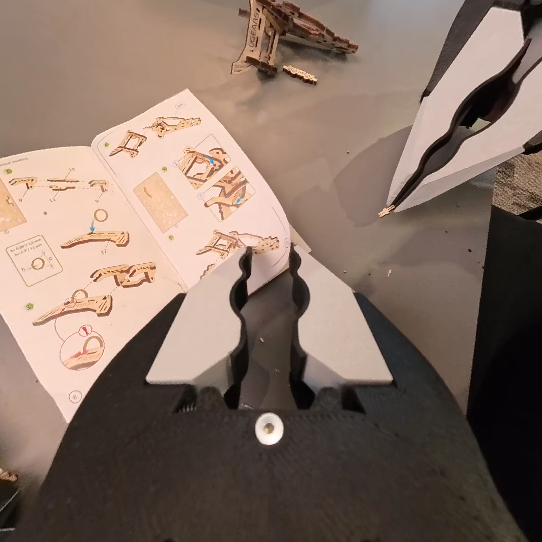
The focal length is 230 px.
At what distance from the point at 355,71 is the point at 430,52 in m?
0.088

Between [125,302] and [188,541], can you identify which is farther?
[125,302]

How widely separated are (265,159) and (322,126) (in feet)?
0.201

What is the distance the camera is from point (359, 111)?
20.5 cm

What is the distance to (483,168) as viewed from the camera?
127 mm

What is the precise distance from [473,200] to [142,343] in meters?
0.261

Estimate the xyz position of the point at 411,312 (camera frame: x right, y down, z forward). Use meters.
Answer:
(0.105, 0.031, 0.169)

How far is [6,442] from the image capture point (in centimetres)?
13.0

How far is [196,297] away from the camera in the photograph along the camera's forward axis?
0.092 meters

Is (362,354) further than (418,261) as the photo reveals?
No

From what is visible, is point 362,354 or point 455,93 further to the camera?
point 455,93

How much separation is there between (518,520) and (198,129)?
0.337 meters

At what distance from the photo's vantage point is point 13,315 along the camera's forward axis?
0.123 meters

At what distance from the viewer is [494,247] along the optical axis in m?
0.194

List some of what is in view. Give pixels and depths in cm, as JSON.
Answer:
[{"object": "open instruction booklet", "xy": [88, 234], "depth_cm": 14.6}, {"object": "part-built wooden model", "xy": [272, 38], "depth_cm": 18.8}, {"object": "peg", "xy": [385, 211], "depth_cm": 16.2}, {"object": "small toothed strip", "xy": [299, 73], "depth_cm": 20.3}]

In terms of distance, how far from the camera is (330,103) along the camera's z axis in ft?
0.669

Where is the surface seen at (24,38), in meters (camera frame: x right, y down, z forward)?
(-0.205, -0.193, 0.189)

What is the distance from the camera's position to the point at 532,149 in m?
0.130
